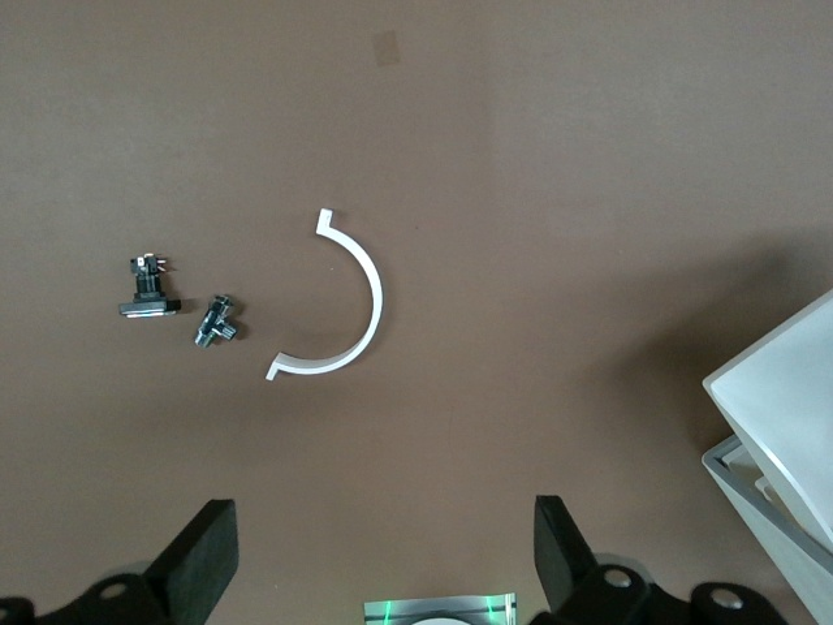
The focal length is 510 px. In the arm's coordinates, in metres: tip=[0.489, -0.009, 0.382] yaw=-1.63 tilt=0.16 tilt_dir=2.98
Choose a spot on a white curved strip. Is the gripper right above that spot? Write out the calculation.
White curved strip: pixel (288, 363)
Spot straight below the gripper: (416, 287)
Error right in the image ≈ -0.142 m
Error up in the image ≈ -0.079 m
Image right, in the arm's axes = (cos(yaw), sin(yaw)) = (cos(-1.63), sin(-1.63)) = (-0.059, -0.998)
Image up, in the arm's axes = (-sin(yaw), cos(yaw)) = (0.998, -0.059)
Move = error right × image right + error up × image up = -0.142 × (-0.059, -0.998) + (-0.079) × (0.998, -0.059) = (-0.070, 0.146) m
New position = tip + move = (0.489, -0.009) + (-0.070, 0.146) = (0.419, 0.137) m
Distance to move = √((-0.070)² + 0.146²) = 0.162 m
Lined up (within 0.02 m)? 0.162 ≥ 0.02, so no
